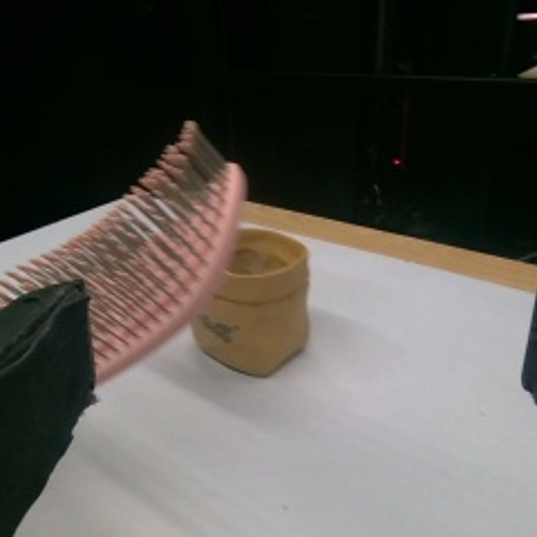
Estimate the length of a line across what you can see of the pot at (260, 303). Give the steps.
True size ≈ 9.6 cm
Edge pixels: (232, 368), (296, 240)
Size in pixels = √((296 − 232)² + (368 − 240)²) = 143 px
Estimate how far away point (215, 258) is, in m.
0.168
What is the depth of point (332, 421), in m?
0.284
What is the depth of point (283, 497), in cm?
24.0
